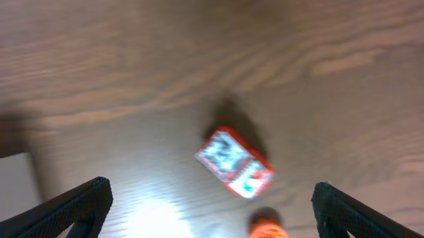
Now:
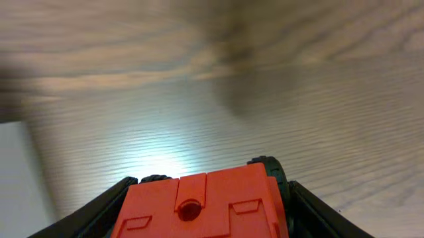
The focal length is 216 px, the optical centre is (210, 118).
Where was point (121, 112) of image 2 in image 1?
[107, 138]
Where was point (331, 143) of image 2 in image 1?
[271, 148]
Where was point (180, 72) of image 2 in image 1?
[151, 105]
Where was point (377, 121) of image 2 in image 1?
[302, 129]
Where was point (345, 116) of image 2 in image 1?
[277, 126]
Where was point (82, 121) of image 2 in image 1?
[76, 149]
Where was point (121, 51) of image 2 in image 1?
[106, 93]
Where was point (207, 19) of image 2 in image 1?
[167, 66]
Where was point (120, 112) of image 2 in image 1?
[106, 139]
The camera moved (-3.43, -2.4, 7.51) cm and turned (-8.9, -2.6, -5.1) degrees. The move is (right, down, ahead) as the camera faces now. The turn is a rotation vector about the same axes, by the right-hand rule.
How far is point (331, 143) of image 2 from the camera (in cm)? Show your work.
In image 1: (271, 148)
Lens distortion: small
Corrected for the turn = (271, 148) rotated by (8.9, 2.6, 5.1) degrees = (280, 120)
Parallax in x = 280 - 331 = -51 px
Pixels from centre = 280 - 210 = 70 px
Depth = (focal length × move right - pixels from centre × move ahead) / parallax = (216 × (-3.43) - 70 × 7.51) / (-51) = (-740.88 - 525.7) / (-51) = -1266.58 / (-51) = 24.8 cm
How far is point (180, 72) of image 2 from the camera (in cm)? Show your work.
In image 1: (151, 105)
Lens distortion: small
Corrected for the turn = (151, 105) rotated by (8.9, 2.6, 5.1) degrees = (163, 66)
Parallax in x = 163 - 180 = -17 px
Pixels from centre = 163 - 210 = -47 px
Depth = (focal length × move right - pixels from centre × move ahead) / parallax = (216 × (-3.43) - (-47) × 7.51) / (-17) = (-740.88 - (-352.97)) / (-17) = -387.91 / (-17) = 22.8 cm
